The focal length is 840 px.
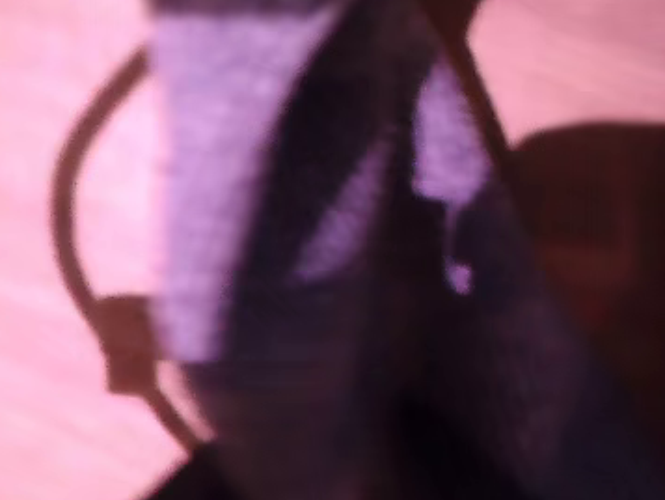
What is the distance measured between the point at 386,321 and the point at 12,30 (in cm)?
7.2

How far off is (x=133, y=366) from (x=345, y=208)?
2.29 inches

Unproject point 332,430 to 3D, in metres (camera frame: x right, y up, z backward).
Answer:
(0.000, -0.023, -0.107)

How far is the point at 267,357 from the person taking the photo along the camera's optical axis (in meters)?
0.10

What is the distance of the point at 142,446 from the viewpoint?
0.15m

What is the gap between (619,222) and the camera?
0.406ft

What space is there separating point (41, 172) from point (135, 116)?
0.02 metres

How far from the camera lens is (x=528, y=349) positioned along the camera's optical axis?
116 millimetres

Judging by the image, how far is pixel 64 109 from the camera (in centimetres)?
13.2

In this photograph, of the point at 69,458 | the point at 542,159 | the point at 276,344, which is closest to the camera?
the point at 276,344

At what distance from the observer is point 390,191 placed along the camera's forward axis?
113 mm

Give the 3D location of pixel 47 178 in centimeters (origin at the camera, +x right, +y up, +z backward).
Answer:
(-4.6, 1.2, -13.6)

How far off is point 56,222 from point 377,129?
0.197 ft

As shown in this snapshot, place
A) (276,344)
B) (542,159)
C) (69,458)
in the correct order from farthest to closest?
(69,458)
(542,159)
(276,344)

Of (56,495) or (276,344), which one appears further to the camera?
(56,495)

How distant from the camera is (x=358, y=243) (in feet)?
0.35

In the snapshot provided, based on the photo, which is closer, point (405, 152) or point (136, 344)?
point (405, 152)

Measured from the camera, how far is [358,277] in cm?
10.7

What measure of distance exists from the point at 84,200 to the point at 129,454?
0.05m

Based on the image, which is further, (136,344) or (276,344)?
(136,344)

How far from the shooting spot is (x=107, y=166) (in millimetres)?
133

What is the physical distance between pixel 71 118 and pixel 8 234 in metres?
0.02

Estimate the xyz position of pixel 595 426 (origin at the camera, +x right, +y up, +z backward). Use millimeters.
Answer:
(37, -25, -121)
